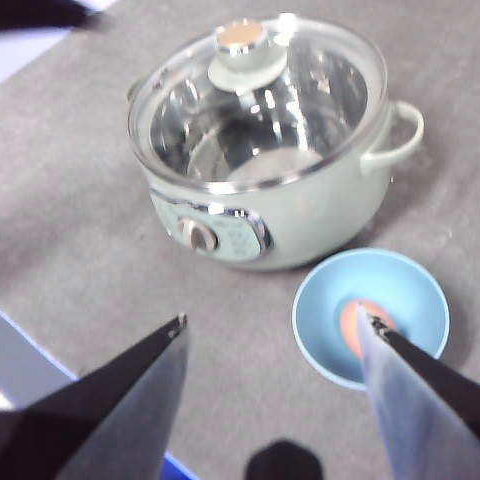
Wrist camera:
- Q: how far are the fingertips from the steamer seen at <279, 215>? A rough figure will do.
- 23 centimetres.
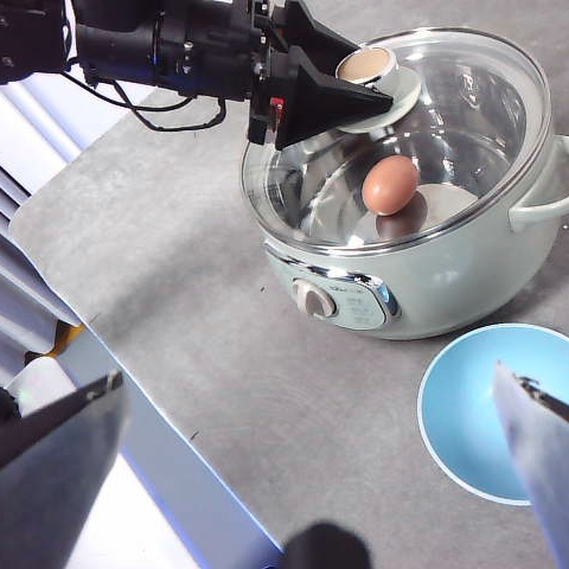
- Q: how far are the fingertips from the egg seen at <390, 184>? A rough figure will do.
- 34 centimetres.
